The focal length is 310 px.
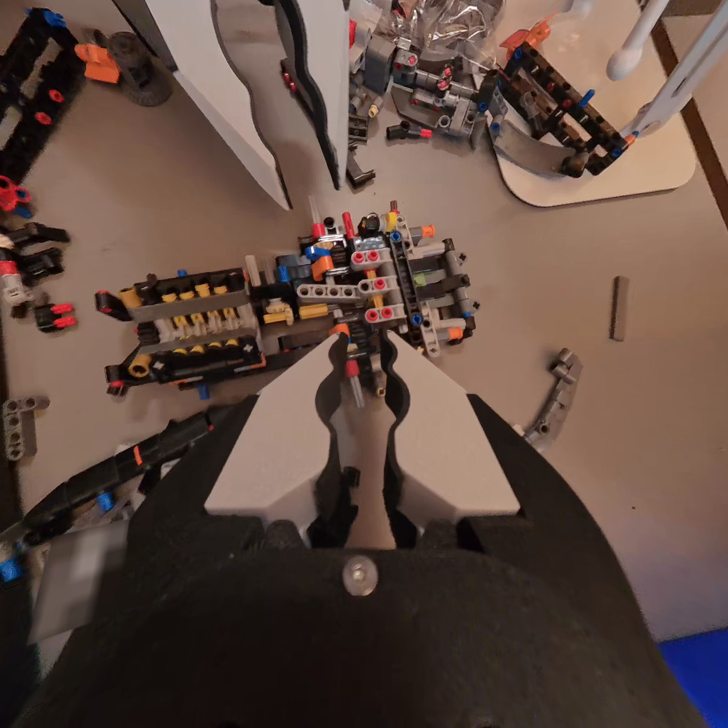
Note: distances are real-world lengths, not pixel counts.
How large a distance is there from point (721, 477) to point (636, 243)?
17.5cm

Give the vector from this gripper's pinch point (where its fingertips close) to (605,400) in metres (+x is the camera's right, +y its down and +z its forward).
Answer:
(0.164, 0.040, 0.056)

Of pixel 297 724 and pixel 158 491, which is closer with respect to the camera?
pixel 297 724

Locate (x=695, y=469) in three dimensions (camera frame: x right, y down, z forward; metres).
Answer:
(0.227, 0.072, 0.209)

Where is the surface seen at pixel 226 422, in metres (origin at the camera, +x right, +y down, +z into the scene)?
(-0.038, 0.016, 0.083)

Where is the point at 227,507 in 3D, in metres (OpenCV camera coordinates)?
(-0.028, 0.030, 0.063)

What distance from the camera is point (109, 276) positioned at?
0.594 feet

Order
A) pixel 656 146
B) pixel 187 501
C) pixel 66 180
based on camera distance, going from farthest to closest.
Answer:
pixel 656 146 > pixel 66 180 > pixel 187 501

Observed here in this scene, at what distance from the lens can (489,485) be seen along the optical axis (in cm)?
6.8

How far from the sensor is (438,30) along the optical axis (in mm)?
207

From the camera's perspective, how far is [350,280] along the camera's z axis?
0.576ft

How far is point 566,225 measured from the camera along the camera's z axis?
226 mm

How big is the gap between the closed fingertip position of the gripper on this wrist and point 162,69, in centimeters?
23.1

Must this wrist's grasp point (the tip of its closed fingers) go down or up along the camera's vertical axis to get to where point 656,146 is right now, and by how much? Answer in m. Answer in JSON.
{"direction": "up", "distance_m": 0.158}

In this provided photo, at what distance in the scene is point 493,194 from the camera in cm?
22.2

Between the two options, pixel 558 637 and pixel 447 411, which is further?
pixel 447 411

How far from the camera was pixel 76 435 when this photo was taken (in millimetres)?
167

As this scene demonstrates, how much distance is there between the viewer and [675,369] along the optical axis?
0.219 m

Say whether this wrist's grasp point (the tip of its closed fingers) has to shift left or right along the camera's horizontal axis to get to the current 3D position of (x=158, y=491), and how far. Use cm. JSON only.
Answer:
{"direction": "left", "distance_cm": 4.5}

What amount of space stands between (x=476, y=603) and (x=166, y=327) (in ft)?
0.523

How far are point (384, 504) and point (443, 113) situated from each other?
0.893 feet

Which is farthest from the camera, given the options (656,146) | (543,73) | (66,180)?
(656,146)

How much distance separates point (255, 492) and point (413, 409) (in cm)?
4.6

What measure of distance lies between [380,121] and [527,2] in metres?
0.170

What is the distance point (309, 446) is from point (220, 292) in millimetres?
105

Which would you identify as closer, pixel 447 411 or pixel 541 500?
pixel 541 500

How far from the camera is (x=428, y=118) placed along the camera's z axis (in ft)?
0.723
